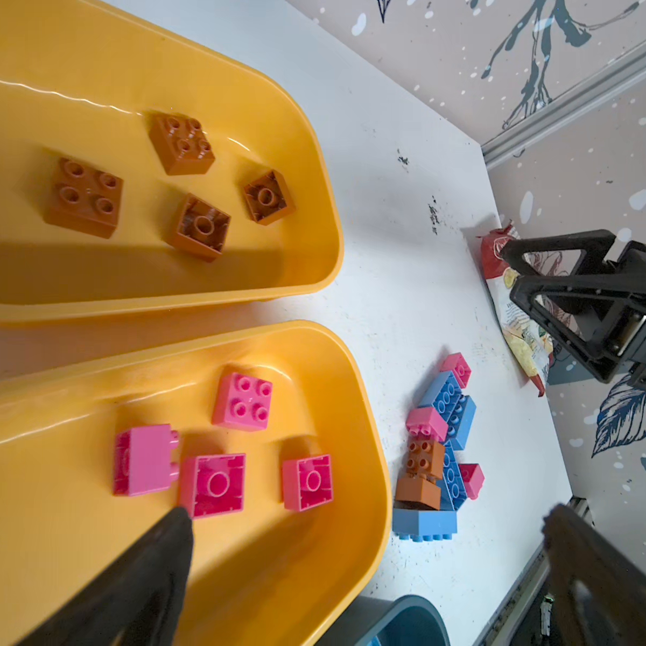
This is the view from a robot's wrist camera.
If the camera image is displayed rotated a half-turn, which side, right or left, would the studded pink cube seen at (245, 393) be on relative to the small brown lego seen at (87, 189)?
left
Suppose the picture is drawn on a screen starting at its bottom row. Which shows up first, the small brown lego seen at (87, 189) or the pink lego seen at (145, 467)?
the pink lego
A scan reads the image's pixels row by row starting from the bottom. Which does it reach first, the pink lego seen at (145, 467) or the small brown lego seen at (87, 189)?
the pink lego
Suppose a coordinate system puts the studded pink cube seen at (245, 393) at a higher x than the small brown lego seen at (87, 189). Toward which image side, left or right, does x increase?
right
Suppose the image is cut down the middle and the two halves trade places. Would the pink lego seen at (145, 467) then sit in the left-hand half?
no
